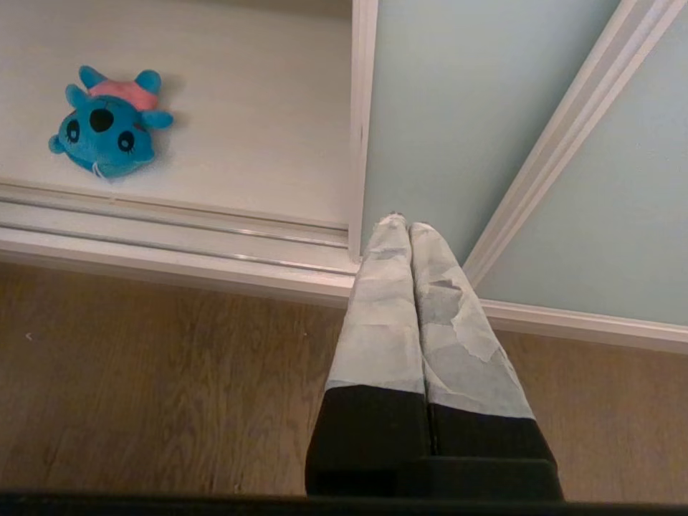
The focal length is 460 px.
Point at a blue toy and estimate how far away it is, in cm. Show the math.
Position in the image: (104, 140)
Edge pixels: (66, 92), (150, 136)
Apparent size = √((150 − 66)² + (136 − 92)²) = 95 px
Actual size ≈ 13.8 cm
Depth = focal length × actual size / apparent size = 460 × 13.8 / 95 = 66.8 cm
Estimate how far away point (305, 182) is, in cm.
69.6
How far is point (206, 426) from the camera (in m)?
0.63
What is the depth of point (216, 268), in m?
0.65
